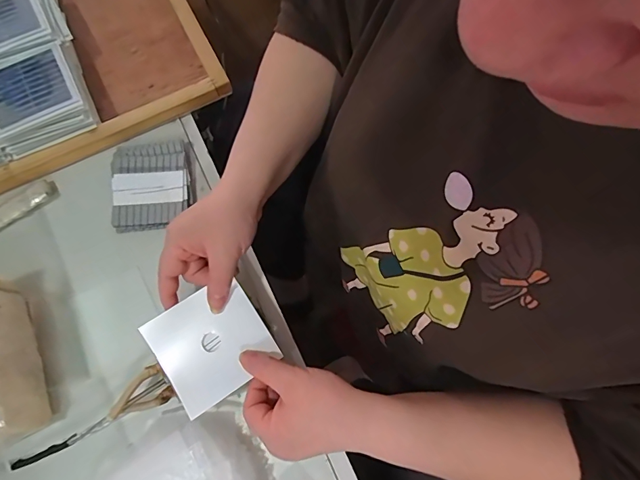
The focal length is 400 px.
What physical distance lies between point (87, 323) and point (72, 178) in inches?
6.93

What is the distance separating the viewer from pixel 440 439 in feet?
0.973

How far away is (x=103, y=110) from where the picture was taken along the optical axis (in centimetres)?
48.7

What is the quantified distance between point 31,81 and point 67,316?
0.265 m

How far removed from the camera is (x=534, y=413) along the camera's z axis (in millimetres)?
315

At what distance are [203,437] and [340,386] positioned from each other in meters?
0.132

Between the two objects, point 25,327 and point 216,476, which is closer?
point 216,476

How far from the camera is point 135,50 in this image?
1.695 feet

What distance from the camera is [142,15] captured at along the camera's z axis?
0.529 metres

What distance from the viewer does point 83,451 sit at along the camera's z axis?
0.383m

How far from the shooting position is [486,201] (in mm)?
244

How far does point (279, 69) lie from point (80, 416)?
0.392m

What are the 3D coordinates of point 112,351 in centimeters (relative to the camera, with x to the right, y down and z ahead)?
(-21.3, 11.5, 41.3)

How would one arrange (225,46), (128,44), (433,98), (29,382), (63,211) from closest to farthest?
(433,98)
(29,382)
(63,211)
(128,44)
(225,46)

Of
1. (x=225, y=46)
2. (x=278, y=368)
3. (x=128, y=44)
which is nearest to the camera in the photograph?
(x=278, y=368)

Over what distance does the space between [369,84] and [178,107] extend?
0.276 meters

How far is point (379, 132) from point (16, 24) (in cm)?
45.6

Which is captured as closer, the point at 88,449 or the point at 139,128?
the point at 88,449

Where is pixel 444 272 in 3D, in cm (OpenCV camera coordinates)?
(8.5, 2.2, 27.2)

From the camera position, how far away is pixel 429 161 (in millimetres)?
260

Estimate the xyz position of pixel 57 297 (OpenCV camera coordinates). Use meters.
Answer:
(-0.284, 0.062, 0.434)

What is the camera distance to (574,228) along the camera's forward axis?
8.46 inches

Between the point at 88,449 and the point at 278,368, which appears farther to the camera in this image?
the point at 88,449
